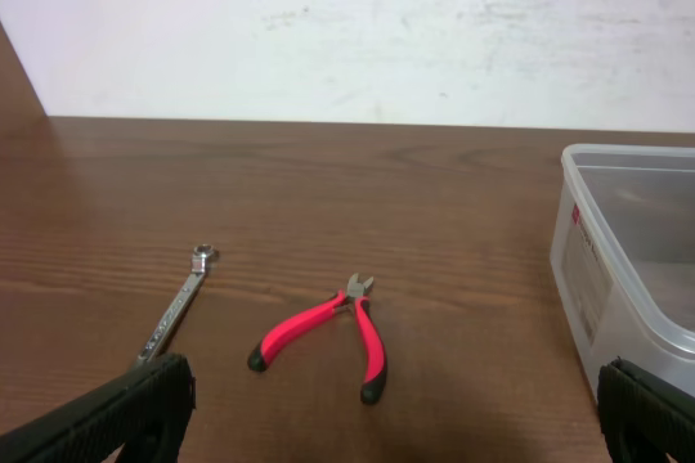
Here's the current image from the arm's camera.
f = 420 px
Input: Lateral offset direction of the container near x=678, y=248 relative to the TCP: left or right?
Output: I'd say right.
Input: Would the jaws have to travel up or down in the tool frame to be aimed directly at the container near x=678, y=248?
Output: Move the gripper down.
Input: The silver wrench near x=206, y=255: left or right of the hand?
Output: Looks like left.
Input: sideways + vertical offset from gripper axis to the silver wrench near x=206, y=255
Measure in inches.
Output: Shift 6.2 inches left and 3.8 inches down.
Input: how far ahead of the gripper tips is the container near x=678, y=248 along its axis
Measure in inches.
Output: 9.3 inches in the pointing direction.
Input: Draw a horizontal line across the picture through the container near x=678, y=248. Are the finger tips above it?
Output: No.
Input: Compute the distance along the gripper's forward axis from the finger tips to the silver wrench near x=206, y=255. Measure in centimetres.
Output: About 22.9 centimetres along the axis.
